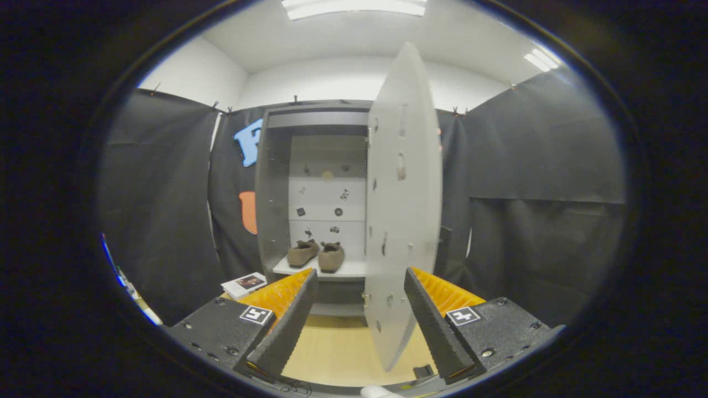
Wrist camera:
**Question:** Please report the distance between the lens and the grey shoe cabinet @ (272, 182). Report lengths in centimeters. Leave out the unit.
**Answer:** 60.3

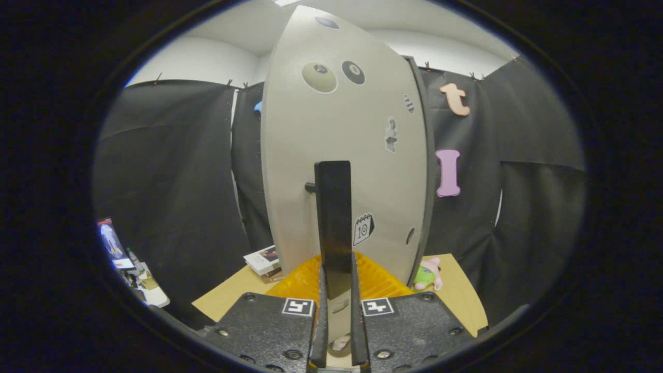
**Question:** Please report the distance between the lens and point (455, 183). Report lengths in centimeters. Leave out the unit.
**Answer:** 68.4

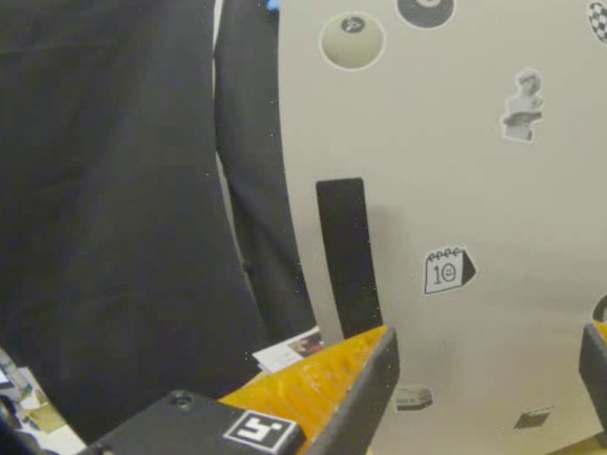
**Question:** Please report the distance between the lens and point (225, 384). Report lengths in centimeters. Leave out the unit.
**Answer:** 122.7

